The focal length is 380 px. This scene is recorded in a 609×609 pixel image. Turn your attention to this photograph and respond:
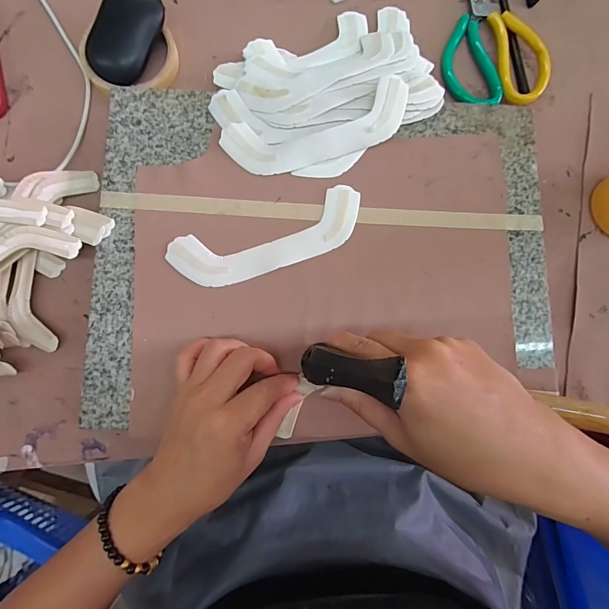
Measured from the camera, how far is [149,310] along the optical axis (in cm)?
31.3

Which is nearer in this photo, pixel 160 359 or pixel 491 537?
pixel 160 359

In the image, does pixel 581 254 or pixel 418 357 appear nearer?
pixel 418 357

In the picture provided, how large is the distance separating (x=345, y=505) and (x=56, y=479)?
78.9 centimetres

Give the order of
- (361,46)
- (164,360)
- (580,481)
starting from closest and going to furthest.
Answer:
(580,481) → (164,360) → (361,46)

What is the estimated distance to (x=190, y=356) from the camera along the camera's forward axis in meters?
0.29

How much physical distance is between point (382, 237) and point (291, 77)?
0.535 ft

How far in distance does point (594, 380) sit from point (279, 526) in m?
0.31

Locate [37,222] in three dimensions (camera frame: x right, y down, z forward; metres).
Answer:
(-0.219, -0.068, 0.302)

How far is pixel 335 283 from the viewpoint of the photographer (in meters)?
0.33

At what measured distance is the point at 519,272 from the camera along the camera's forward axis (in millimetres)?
341

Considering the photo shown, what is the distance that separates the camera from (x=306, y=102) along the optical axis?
0.32 meters

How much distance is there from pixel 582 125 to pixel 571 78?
0.05m

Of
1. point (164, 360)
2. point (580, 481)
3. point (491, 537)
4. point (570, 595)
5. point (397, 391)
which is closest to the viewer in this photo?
point (397, 391)

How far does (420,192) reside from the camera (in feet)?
1.11

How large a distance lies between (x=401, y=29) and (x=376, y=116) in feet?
0.42

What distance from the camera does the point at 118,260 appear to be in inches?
12.49

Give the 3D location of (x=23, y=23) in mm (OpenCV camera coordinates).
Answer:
(-278, -279, 348)

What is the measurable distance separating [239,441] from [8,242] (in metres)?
0.24

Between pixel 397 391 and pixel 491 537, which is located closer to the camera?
pixel 397 391

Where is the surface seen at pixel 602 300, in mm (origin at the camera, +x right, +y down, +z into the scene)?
(278, -5, 361)

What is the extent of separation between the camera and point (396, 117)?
0.32 meters

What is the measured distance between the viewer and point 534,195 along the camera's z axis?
0.35 meters
